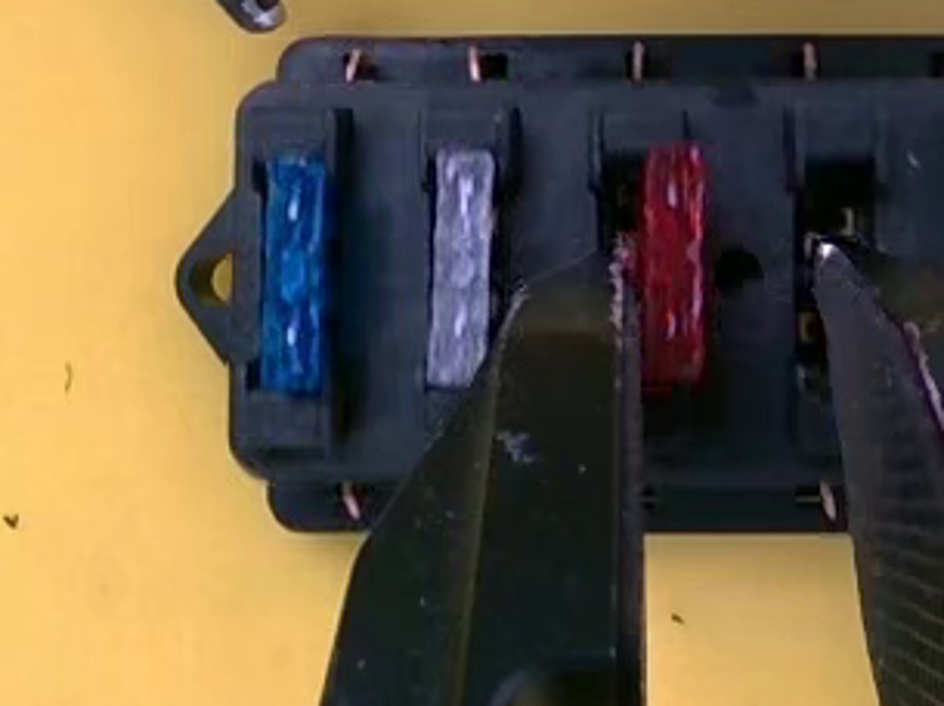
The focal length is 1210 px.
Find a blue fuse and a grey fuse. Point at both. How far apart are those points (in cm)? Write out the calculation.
Blue fuse: at (295, 270), depth ≈ 11.0 cm
Grey fuse: at (465, 264), depth ≈ 11.0 cm
Gap across the image ≈ 1.6 cm
Depth gap = 11.0 − 11.0 = 0.0 cm
Total distance = √(gap across the image² + depth gap²) = √(1.6² + 0.0²) = 1.6 cm
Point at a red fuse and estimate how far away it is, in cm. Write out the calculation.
Position in the image: (673, 264)
Opposite edges: (671, 143), (671, 388)
Apparent size = 388 − 143 = 245 px
Actual size ≈ 2.2 cm
Distance from the camera = focal length × actual size ÷ apparent size = 1210 × 2.2 ÷ 245 = 10.9 cm
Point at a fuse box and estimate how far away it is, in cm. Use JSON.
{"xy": [731, 283], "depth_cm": 11.3}
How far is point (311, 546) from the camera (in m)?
0.128
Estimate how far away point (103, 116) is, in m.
0.132
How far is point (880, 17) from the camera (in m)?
0.135
